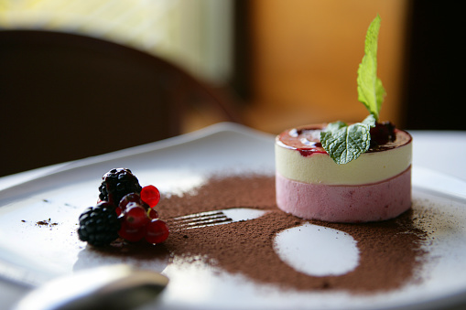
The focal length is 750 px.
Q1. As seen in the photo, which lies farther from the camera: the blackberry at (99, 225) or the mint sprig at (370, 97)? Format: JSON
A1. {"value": "mint sprig"}

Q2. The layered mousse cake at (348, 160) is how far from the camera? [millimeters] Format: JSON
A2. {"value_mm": 382}

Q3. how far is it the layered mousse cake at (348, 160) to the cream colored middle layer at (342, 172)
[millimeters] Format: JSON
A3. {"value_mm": 15}

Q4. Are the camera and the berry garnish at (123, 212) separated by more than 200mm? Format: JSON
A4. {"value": true}

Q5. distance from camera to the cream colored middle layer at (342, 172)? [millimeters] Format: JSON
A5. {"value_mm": 395}

